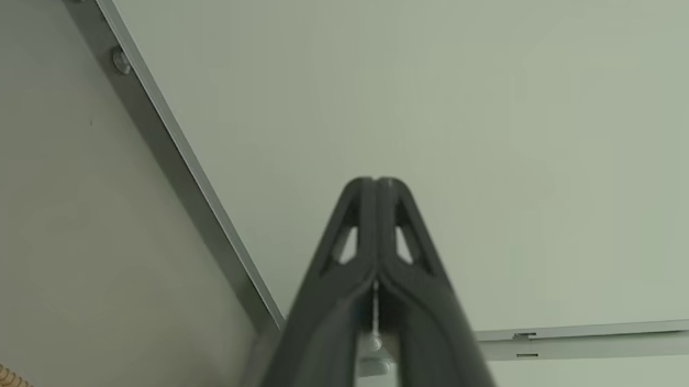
1. What depth does the camera see the surface at x=299, y=141 at? Answer in a sentence.
The surface at x=299, y=141 has a depth from the camera of 70 centimeters.
2. Tell which is farther away: the surface at x=424, y=172 or the surface at x=10, y=351. Answer in a sentence.
Looking at the surface at x=424, y=172 and the surface at x=10, y=351, the one further back is the surface at x=424, y=172.
3. what is distance between the surface at x=619, y=202 and the surface at x=424, y=172
Answer in a sentence.
The 3D distance between the surface at x=619, y=202 and the surface at x=424, y=172 comes to 25 centimeters.
4. So is the surface at x=545, y=31 further from the camera than 30 centimeters, would you say? Write 1 for yes and 0 for no.
1
5. Not the pixel distance, the real one: how far is the surface at x=299, y=141 from the surface at x=10, y=351? Answer in a sentence.
The straight-line distance between the surface at x=299, y=141 and the surface at x=10, y=351 is 39 centimeters.
